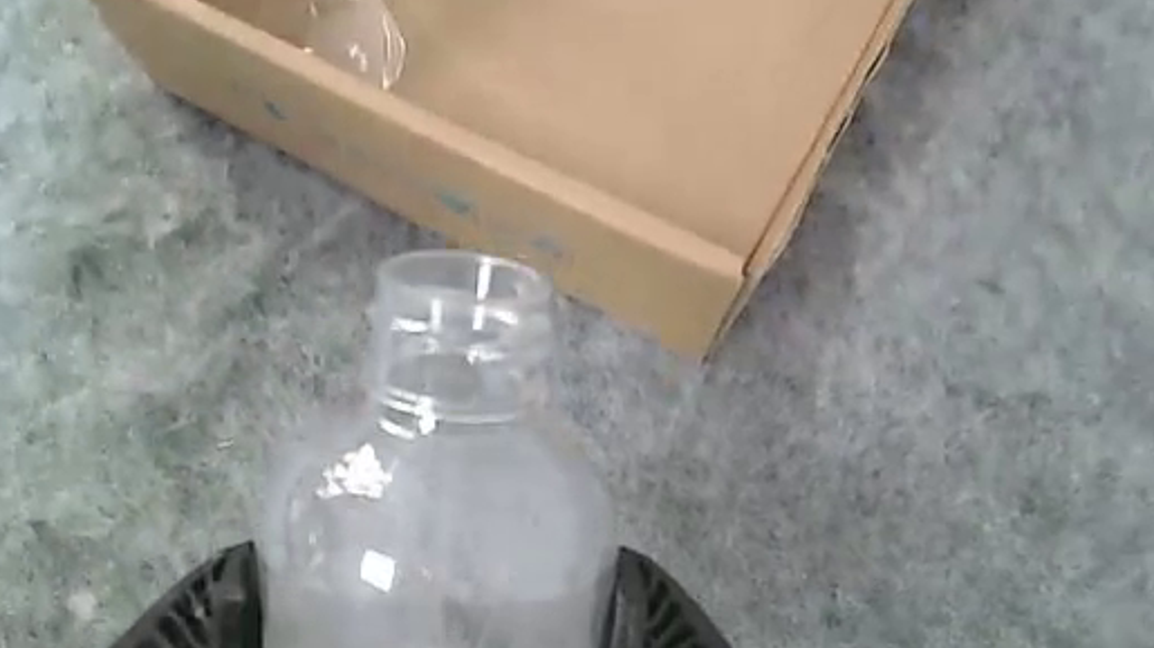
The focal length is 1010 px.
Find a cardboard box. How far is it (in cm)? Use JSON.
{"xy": [628, 93], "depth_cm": 25.6}
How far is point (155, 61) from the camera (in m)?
0.247
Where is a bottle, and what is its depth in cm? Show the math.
Location: (438, 543)
Edges: (264, 597), (600, 623)
Size in the image = √((600 − 264)² + (623 − 597)²) = 337 px
True size ≈ 4.2 cm
Depth = focal length × true size / size in the image = 1010 × 4.2 / 337 = 12.6 cm
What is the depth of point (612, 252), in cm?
19.8
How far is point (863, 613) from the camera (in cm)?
21.9
